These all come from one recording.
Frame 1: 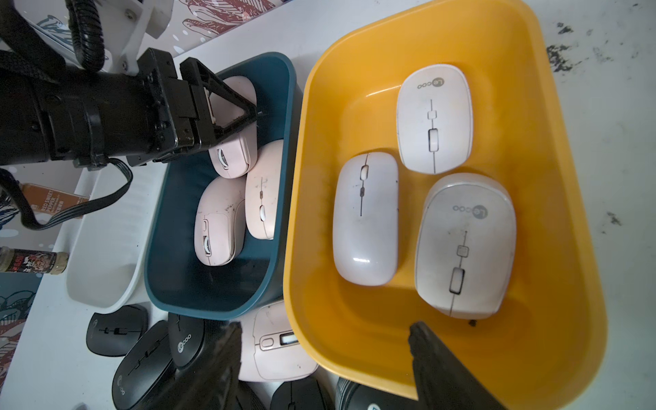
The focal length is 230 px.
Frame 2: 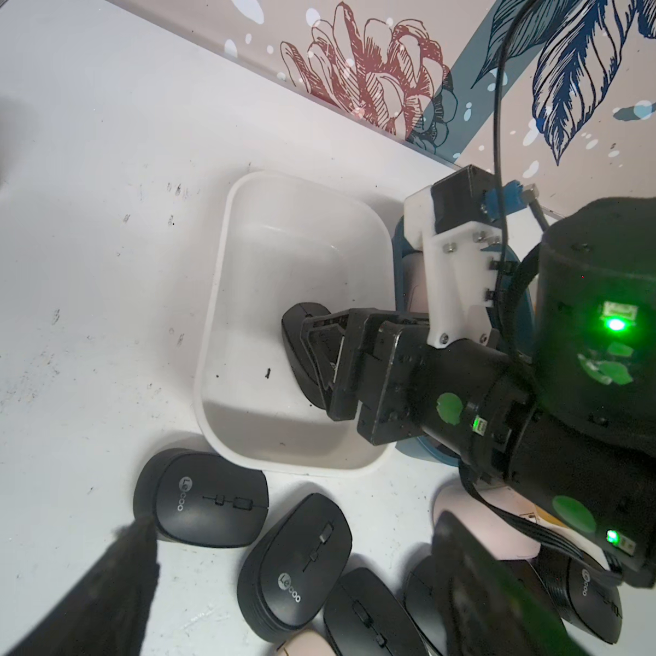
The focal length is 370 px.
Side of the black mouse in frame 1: left.
